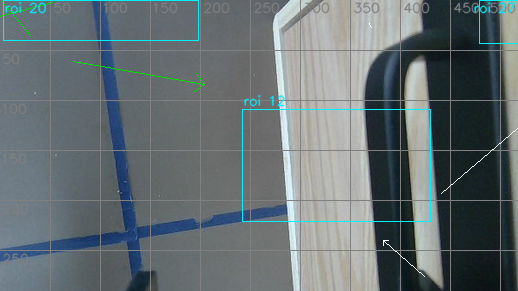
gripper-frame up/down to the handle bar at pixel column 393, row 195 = 1.6 inches up.
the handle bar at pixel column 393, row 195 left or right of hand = Right.
